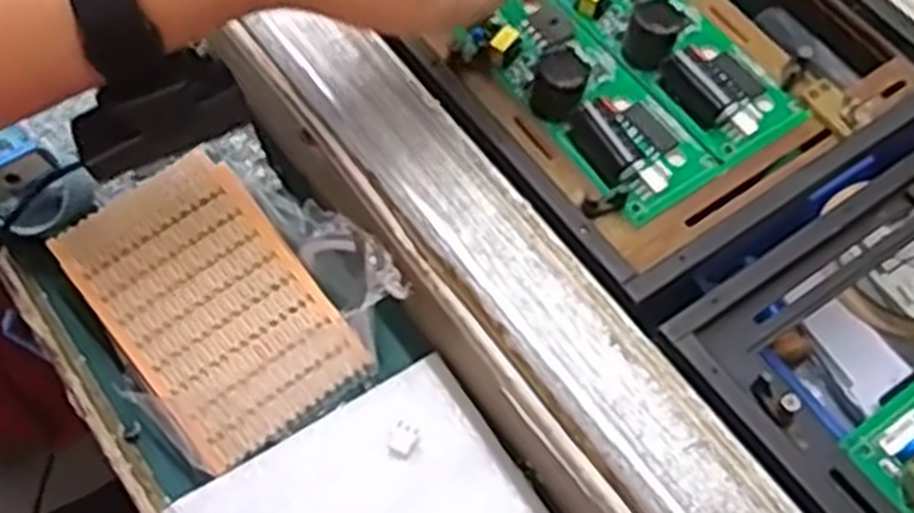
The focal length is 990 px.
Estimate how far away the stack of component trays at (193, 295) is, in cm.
45.1
